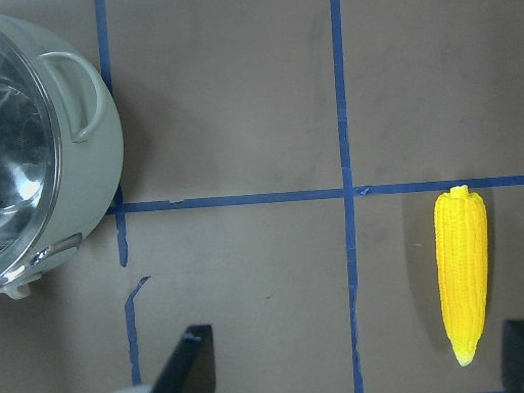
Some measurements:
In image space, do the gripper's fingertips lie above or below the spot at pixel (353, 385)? above
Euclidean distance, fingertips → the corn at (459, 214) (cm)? 32.5
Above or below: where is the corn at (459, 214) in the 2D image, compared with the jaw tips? above
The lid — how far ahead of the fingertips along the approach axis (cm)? 30.1
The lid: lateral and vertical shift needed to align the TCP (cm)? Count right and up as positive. -30.1, 4.2
